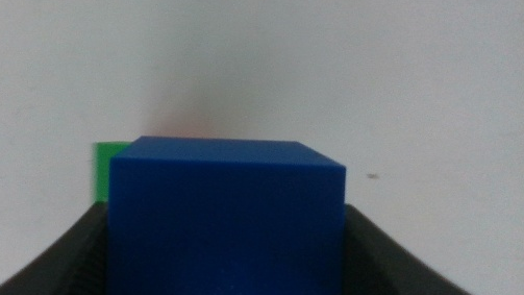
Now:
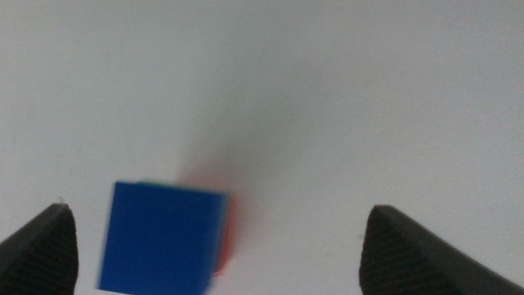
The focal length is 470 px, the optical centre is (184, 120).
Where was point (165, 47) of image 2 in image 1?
out of view
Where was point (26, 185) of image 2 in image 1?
out of view
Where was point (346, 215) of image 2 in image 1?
[343, 155]
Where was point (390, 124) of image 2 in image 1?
[384, 47]
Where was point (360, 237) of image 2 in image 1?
[361, 177]
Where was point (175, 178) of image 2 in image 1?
[144, 134]
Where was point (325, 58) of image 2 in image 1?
out of view
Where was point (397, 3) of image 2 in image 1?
out of view
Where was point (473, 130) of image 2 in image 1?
[475, 46]
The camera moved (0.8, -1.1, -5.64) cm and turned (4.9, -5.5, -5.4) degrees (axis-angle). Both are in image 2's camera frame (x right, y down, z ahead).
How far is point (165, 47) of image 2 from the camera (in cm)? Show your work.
Same point in image 1: out of view, so can't triangulate
Estimated depth ≈ 38.2 cm
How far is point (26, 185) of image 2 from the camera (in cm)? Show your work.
Same point in image 1: out of view, so can't triangulate
Estimated depth ≈ 37.2 cm
